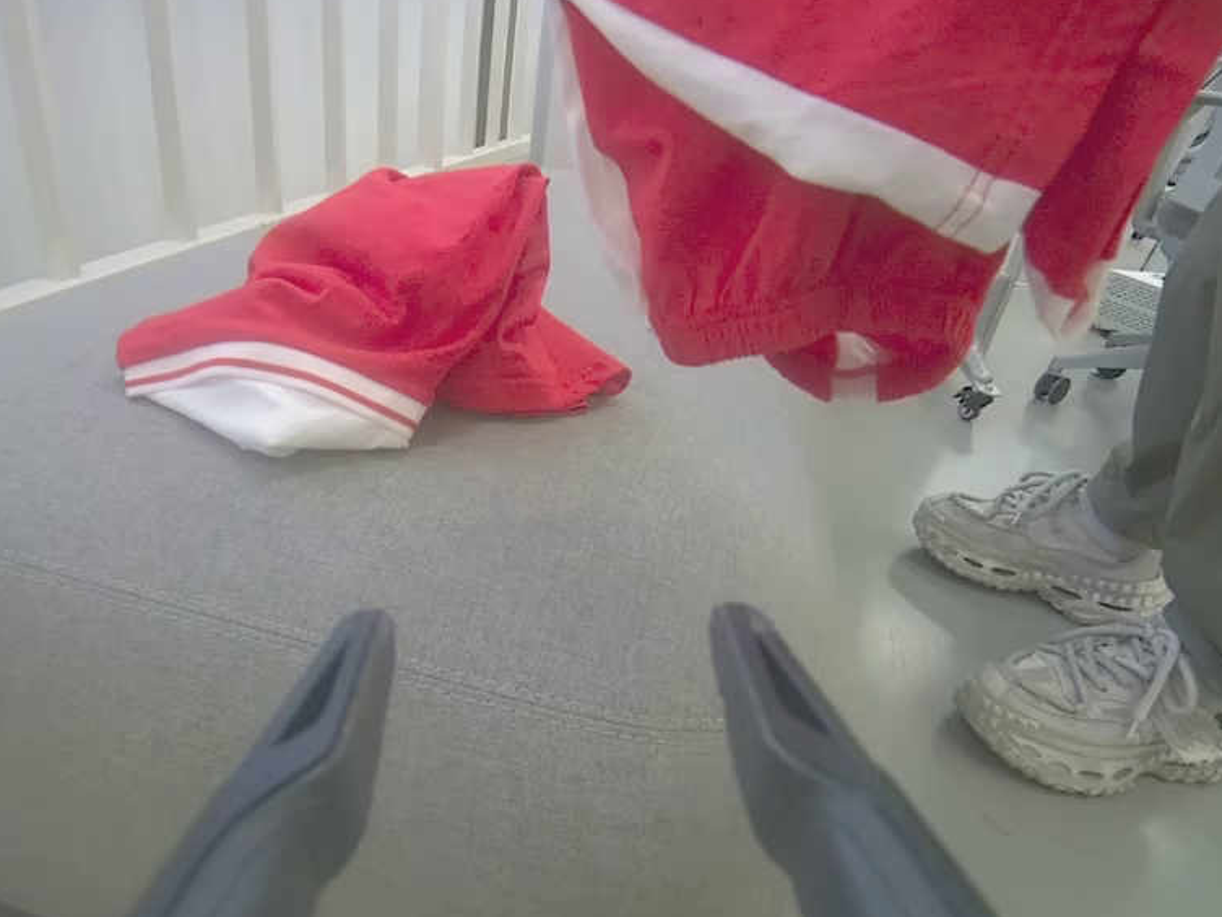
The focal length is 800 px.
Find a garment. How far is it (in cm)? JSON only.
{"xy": [852, 111], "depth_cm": 21.4}
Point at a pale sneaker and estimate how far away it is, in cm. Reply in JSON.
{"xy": [1091, 709], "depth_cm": 72.5}
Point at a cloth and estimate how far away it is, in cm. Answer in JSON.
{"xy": [382, 319], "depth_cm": 36.2}
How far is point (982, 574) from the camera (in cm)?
102.2
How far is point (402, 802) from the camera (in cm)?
30.9
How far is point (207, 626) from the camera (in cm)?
31.4
